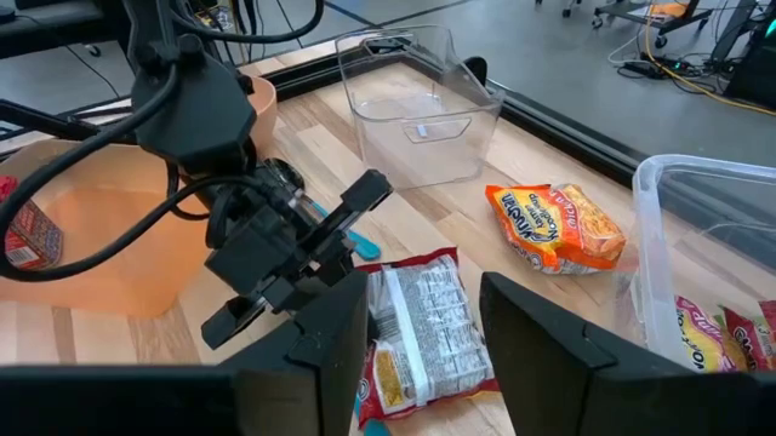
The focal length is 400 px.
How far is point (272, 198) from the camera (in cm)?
26.9
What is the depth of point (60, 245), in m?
0.435
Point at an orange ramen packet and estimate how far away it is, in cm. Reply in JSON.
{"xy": [564, 235], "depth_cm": 36.3}
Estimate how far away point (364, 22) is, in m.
3.414
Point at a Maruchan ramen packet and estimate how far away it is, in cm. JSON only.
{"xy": [427, 365], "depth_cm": 28.9}
